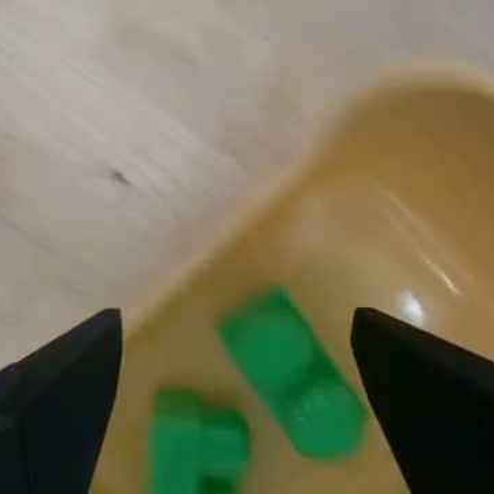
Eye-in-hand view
The small green block seen at 284,364 closer than 7 centimetres to the fingertips?
A. Yes
B. No
Answer: A
